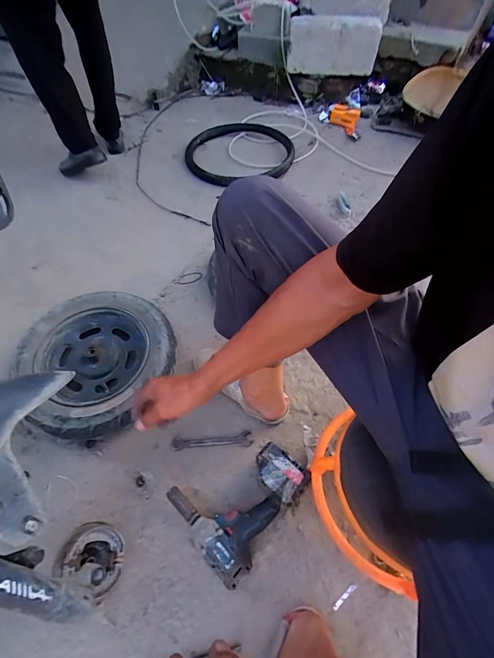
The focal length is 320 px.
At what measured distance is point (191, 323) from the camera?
3.047ft

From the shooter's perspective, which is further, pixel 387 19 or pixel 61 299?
pixel 387 19

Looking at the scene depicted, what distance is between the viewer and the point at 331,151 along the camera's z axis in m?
1.434

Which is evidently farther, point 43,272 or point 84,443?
point 43,272

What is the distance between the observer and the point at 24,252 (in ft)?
3.412

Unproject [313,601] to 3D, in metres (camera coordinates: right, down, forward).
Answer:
(0.118, 0.487, 0.576)

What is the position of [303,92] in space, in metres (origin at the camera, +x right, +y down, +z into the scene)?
(0.282, -1.189, 1.623)

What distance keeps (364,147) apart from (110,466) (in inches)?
61.27

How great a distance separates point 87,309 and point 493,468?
2.841ft

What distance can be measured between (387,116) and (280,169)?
0.733 meters

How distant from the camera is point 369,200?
1.222 m

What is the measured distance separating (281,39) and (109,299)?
166.8 centimetres

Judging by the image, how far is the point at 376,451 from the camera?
1.592ft

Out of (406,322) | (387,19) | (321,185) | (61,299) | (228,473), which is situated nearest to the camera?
(406,322)

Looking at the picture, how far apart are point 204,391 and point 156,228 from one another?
0.838 m

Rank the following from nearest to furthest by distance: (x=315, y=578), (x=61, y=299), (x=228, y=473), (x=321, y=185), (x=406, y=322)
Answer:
(x=406, y=322), (x=315, y=578), (x=228, y=473), (x=61, y=299), (x=321, y=185)

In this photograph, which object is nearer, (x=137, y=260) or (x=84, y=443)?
(x=84, y=443)

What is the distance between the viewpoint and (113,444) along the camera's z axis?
741mm

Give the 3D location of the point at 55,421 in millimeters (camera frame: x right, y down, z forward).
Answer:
(-410, 198, 690)

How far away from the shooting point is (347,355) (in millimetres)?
467

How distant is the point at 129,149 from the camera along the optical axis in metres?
1.428

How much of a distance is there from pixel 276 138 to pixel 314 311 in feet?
4.504

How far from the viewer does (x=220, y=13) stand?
1.573m
